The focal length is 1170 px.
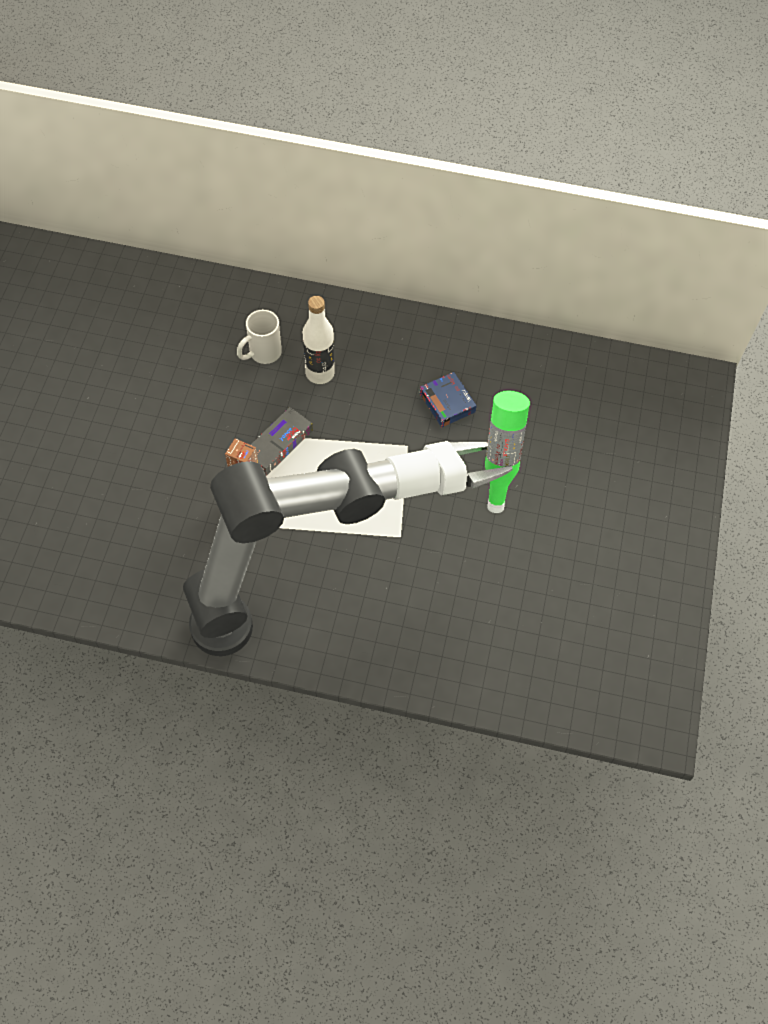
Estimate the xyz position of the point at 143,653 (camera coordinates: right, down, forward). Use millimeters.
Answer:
(-438, 257, 2126)

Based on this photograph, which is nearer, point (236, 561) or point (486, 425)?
point (236, 561)

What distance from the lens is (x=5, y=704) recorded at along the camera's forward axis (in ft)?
8.95

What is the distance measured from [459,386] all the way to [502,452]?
420 mm

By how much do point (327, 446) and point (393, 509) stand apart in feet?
0.63

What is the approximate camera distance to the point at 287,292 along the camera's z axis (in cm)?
251.3

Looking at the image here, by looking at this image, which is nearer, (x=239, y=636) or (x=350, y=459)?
(x=350, y=459)

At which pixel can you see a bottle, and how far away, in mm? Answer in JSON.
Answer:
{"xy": [318, 343], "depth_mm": 2281}

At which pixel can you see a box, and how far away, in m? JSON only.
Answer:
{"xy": [281, 439], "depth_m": 2.306}

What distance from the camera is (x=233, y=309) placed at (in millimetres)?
2489

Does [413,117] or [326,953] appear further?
[413,117]

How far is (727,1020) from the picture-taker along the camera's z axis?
243.6 centimetres

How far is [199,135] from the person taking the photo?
2254 millimetres

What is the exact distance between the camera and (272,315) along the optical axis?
2373mm

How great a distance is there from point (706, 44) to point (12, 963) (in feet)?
11.02

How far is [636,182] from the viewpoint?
3.52 metres

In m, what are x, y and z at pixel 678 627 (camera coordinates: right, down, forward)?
(0.546, 0.214, 2.166)

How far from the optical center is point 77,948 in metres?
2.48

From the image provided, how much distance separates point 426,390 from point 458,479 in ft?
1.50
